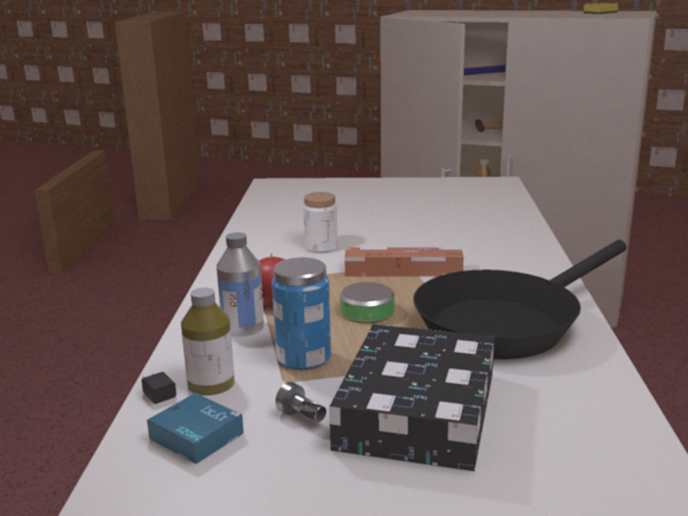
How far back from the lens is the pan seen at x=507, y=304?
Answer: Its depth is about 121 cm.
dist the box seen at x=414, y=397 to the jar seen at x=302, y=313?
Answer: ~21 cm
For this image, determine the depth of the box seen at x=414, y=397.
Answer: It's roughly 86 cm from the lens.
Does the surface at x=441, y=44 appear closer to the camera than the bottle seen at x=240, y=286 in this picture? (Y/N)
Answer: N.
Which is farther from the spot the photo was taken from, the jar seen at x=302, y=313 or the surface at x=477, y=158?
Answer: Looks like the surface at x=477, y=158.
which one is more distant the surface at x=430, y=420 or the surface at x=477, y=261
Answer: The surface at x=477, y=261 is more distant.
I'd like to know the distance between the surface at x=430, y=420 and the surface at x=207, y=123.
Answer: 436 cm or so.
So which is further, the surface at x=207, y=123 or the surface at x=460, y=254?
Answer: The surface at x=207, y=123 is further away.
